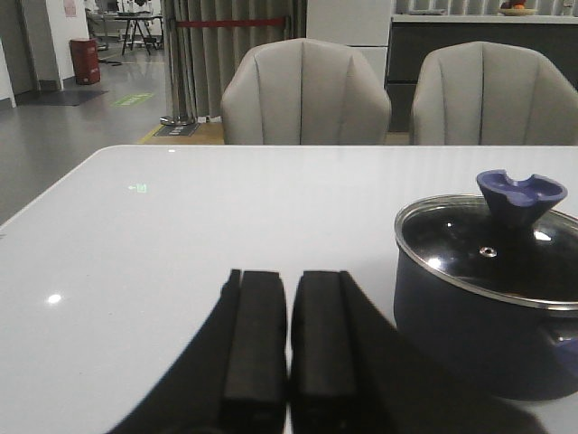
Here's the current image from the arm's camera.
Distance from camera to the spot at (553, 315): does it exceed 41 centimeters? Return a boolean.
false
How much distance separates the camera from the spot at (420, 259)?
31.7 centimeters
Which of the two, the spot at (203, 288) or the spot at (498, 136), is further from the camera?
the spot at (498, 136)
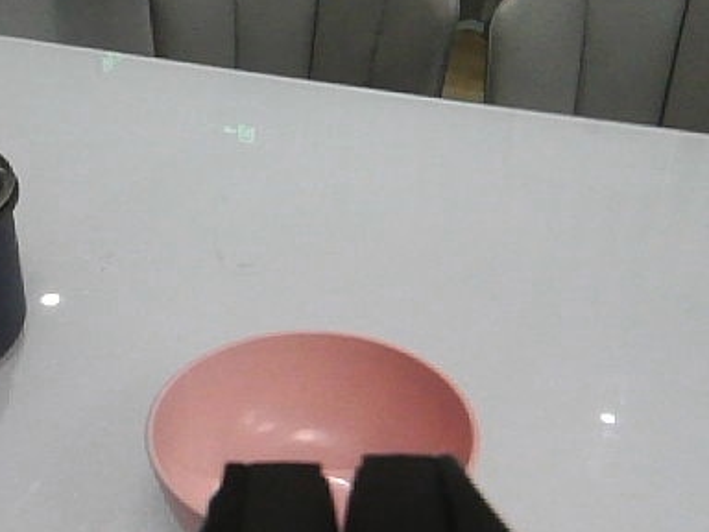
Distance from camera to the spot at (660, 98): does it exceed 80 centimeters? Return a boolean.
true
How much distance separates the camera from the spot at (408, 512)?
9.8 centimeters
Which of the two, the spot at (444, 224) or the spot at (407, 527), is further from the camera?
the spot at (444, 224)
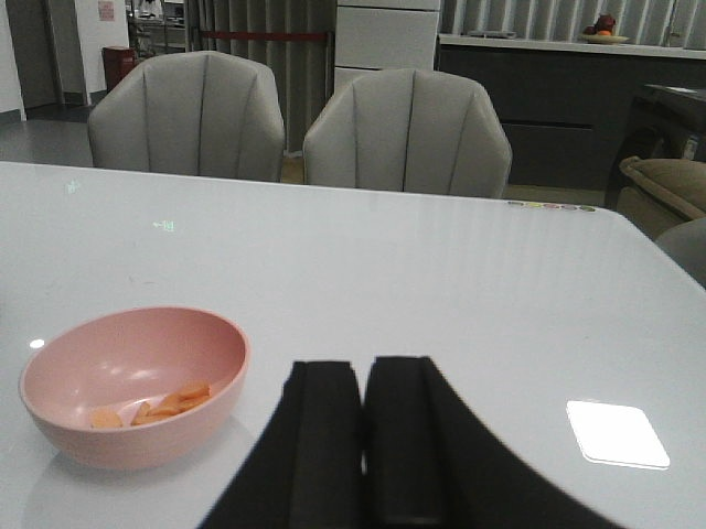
Distance from camera to the spot at (434, 466): does it exceed 4 centimeters? Return a boolean.
true
How much distance separates the camera from the spot at (424, 89)?
130.6 centimeters
Which of the two, the spot at (646, 217) or the spot at (167, 478), is further from the camera?
the spot at (646, 217)
